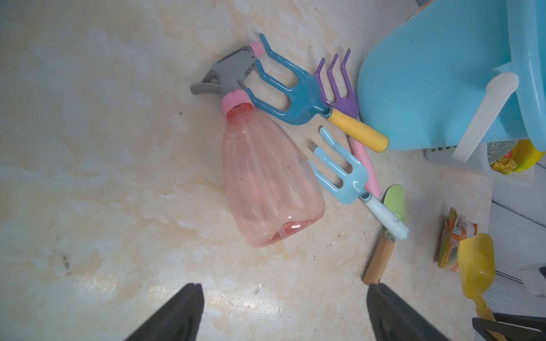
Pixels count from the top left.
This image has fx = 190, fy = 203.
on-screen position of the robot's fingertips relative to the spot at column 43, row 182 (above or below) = below
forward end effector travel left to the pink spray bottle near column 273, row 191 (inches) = 2.7
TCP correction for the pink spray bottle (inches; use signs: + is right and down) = (-0.1, -0.5)
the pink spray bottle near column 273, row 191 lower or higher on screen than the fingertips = higher
